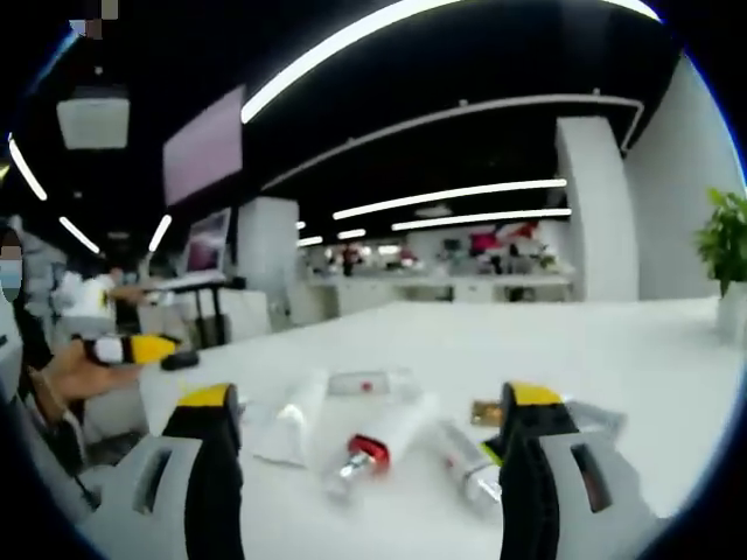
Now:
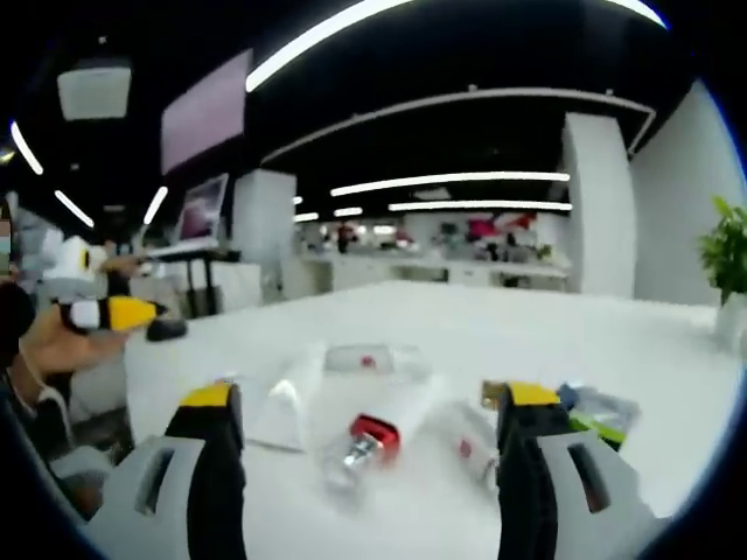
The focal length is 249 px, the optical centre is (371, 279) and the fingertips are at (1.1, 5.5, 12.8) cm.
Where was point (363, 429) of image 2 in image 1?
[358, 447]
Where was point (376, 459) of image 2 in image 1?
[369, 472]
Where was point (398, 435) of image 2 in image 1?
[388, 453]
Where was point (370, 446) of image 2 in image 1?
[364, 460]
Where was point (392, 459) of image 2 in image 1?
[383, 473]
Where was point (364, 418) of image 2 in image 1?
[359, 437]
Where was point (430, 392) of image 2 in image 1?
[419, 412]
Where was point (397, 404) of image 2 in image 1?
[388, 423]
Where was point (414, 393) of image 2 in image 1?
[405, 413]
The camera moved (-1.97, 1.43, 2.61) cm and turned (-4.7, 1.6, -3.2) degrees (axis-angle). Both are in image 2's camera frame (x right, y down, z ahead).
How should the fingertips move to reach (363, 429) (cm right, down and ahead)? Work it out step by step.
Same point in image 1: (358, 447)
Lens distortion: too large to triangulate
Estimated depth ~ 15.9 cm
Right of the camera ~ -0.6 cm
Down from the camera ~ 11.1 cm
From the fingertips = (right, down, depth) - fingertips = (-0.6, 11.1, 15.9) - (1.1, 5.5, 12.8) = (-1.7, 5.6, 3.1) cm
Between the fingers? no
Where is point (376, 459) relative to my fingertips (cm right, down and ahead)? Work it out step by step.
Same point in image 1: (369, 472)
Lens distortion: too large to triangulate
Estimated depth ~ 15.4 cm
Right of the camera ~ 0.4 cm
Down from the camera ~ 13.8 cm
From the fingertips = (right, down, depth) - fingertips = (0.4, 13.8, 15.4) - (1.1, 5.5, 12.8) = (-0.7, 8.3, 2.6) cm
Between the fingers? no
